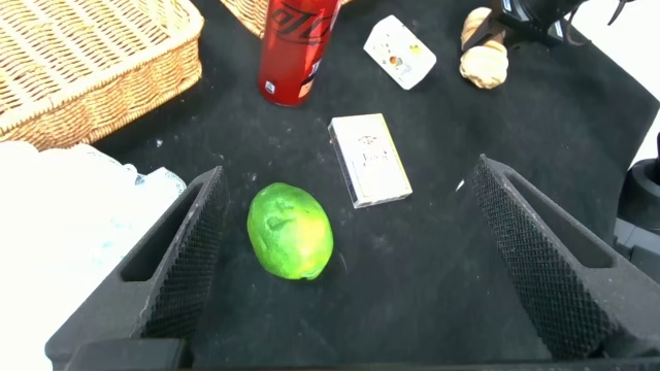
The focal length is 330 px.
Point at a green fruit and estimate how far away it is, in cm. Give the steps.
Location: (290, 231)
Edges: (290, 186), (290, 278)
Apparent size = 278 - 186 = 92 px
Actual size ~ 7.2 cm
Distance from the camera = focal length * actual size / apparent size = 330 * 7.2 / 92 = 25.8 cm
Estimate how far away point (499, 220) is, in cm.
10.5
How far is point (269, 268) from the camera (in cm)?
25.4
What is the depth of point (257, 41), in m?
0.38
